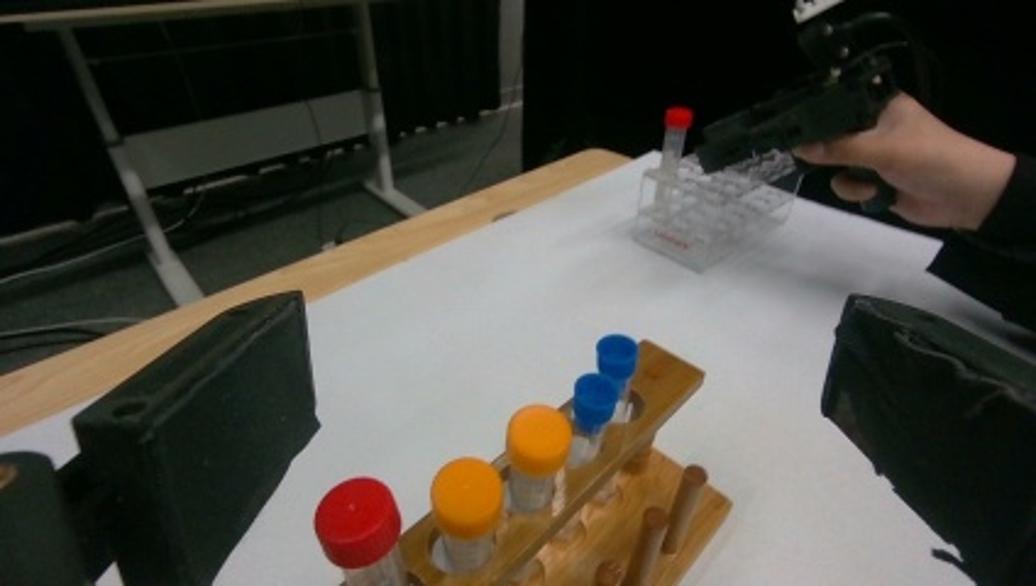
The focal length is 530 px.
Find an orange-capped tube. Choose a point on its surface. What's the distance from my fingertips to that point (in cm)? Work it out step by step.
Where the fingertips would meet: at (563, 329), depth ≈ 11.4 cm
Orange-capped tube: at (538, 428), depth ≈ 16.9 cm
Forward = object depth − fingertip depth = 16.9 − 11.4 = 5.5 cm
Right of the fingertips ≈ -0.3 cm
Down from the fingertips ≈ 3.5 cm
Total distance = √(forward² + right² + down²) = √(5.5² + (-0.3)² + 3.5²) = 6.5 cm
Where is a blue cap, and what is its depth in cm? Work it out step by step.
Position in the image: (594, 399)
Edges: (592, 431), (597, 375)
Span in the image = √((597 − 592)² + (431 − 375)²) = 56 px
Physical span ≈ 2.0 cm
Distance from the camera = focal length × physical span / span in the image = 530 × 2.0 / 56 = 18.9 cm
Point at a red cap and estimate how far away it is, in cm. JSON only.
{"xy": [357, 523], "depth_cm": 13.3}
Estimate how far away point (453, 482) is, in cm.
15.3
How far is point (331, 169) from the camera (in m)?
2.17
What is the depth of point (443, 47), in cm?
238.7
